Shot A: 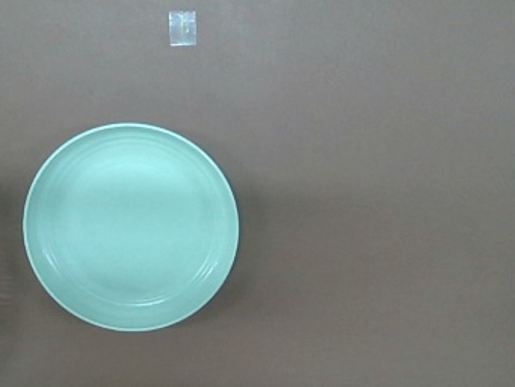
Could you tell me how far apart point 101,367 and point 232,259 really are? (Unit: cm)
18.0 centimeters.

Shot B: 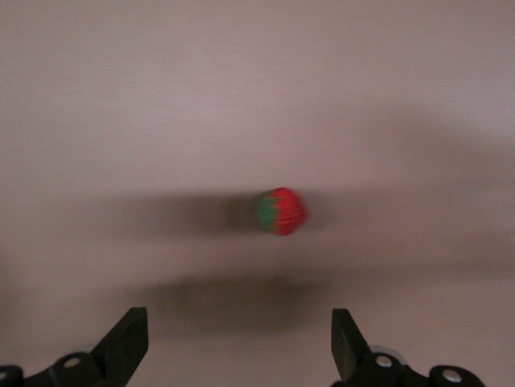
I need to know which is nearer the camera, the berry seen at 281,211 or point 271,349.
The berry seen at 281,211.

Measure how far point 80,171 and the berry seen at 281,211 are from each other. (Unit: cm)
13.3 centimeters.

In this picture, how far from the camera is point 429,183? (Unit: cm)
23.7 centimeters.

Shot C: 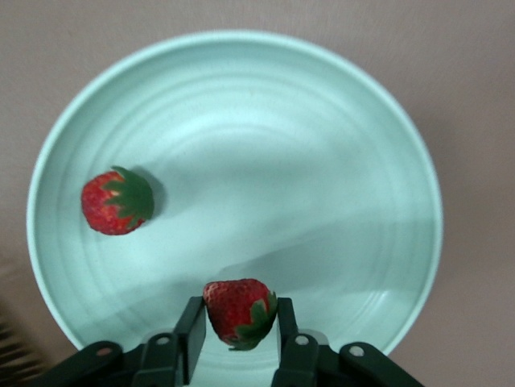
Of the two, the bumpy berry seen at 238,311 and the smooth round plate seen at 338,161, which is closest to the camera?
The bumpy berry.

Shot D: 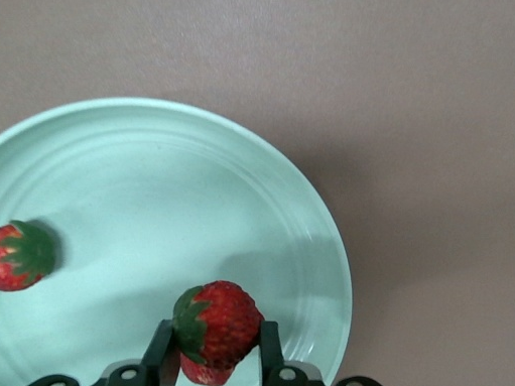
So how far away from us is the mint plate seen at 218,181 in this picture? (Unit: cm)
18.9 centimeters.

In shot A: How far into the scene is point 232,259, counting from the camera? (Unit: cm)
54.4 centimeters.

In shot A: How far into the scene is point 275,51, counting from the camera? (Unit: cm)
53.8 centimeters.

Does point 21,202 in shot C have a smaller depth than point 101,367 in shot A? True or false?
True.

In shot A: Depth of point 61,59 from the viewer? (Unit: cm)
51.7 centimeters.

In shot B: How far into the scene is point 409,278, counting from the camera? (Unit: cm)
24.5 centimeters.

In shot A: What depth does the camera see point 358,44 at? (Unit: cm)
54.5 centimeters.

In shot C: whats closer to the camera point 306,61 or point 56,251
Point 306,61.

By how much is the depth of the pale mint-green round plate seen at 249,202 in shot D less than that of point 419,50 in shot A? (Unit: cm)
36.1 centimeters.

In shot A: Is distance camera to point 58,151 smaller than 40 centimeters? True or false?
False.

